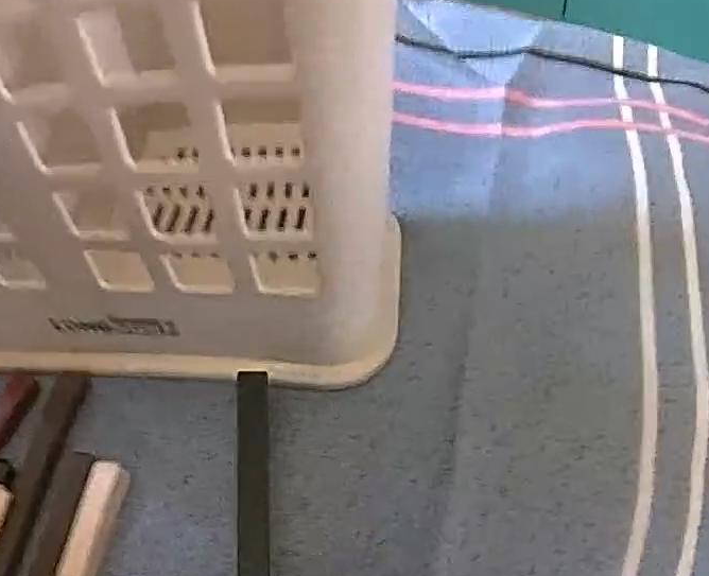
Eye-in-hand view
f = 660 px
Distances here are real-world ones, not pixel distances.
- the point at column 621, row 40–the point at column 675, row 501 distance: 171 millimeters.
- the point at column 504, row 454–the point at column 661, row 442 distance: 38 millimeters.
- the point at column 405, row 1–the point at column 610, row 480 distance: 186 millimeters.
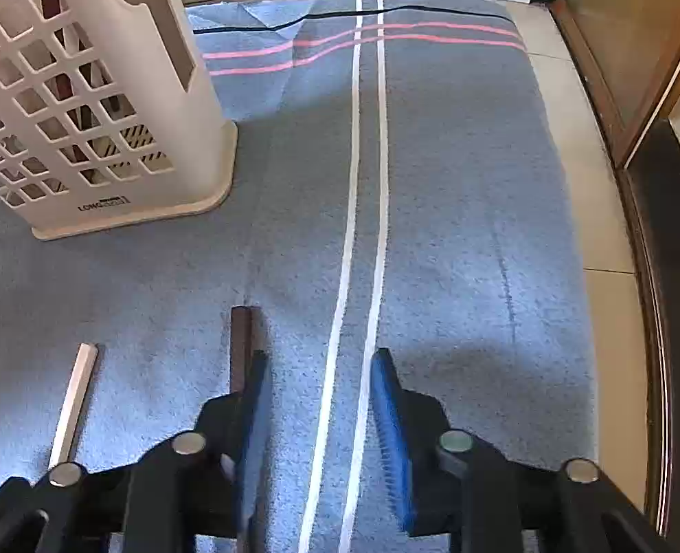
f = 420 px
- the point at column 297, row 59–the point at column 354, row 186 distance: 101 millimeters.
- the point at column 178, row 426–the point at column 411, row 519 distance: 113 millimeters.
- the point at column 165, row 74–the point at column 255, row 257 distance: 84 millimeters.
